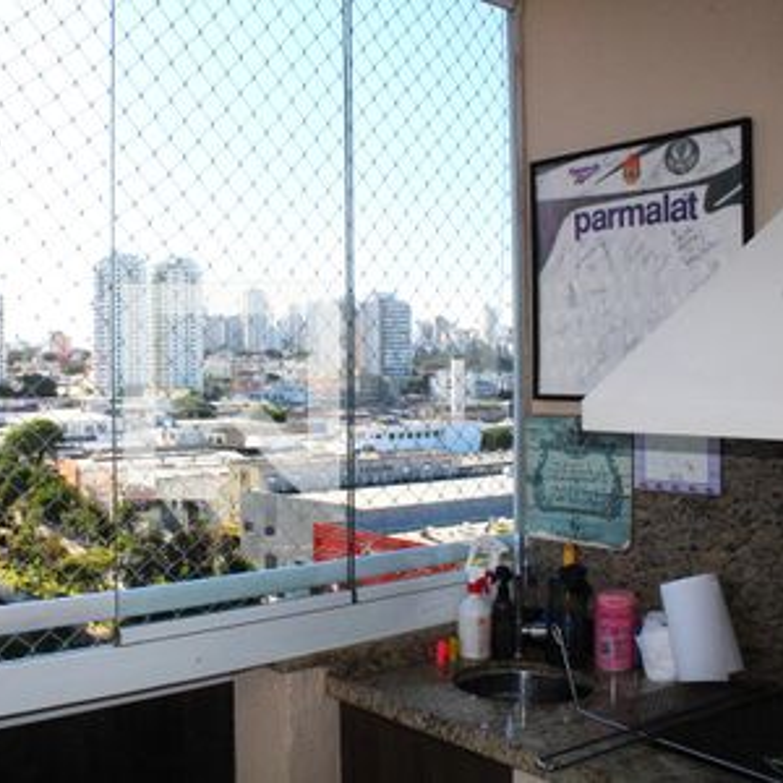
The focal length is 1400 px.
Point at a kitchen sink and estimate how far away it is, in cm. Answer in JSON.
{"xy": [520, 682], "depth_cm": 298.6}
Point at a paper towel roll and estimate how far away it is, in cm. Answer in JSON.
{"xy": [700, 630], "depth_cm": 280.5}
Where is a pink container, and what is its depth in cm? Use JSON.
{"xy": [614, 630], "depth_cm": 294.5}
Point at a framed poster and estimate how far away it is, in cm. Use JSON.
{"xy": [630, 244], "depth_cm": 305.9}
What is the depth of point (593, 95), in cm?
310.8
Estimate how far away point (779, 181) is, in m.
2.784
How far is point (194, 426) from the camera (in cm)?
285.9
